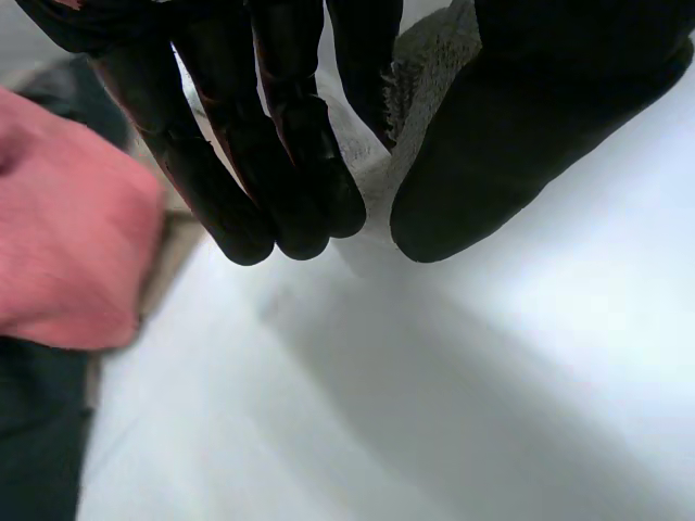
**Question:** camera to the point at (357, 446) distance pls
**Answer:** 21.1 centimetres

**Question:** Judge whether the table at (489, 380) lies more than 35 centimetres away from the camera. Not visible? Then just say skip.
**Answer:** Nope

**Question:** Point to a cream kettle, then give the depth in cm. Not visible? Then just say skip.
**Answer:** skip

